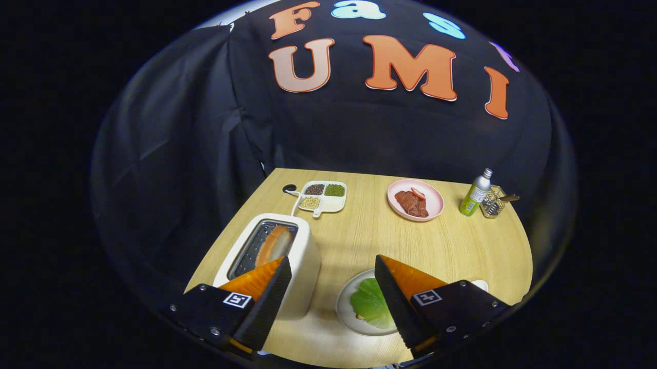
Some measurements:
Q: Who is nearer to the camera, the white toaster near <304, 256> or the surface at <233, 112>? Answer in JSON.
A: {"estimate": "white toaster near <304, 256>"}
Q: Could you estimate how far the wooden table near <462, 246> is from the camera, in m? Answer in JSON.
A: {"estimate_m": 0.359}
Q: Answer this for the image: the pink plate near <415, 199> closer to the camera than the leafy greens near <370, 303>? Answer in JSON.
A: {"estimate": false}
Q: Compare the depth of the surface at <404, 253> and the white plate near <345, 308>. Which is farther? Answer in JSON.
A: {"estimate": "surface at <404, 253>"}
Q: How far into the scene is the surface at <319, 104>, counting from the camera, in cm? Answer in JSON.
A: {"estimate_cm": 65.6}
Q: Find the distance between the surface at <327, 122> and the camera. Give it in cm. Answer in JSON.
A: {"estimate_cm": 71.0}
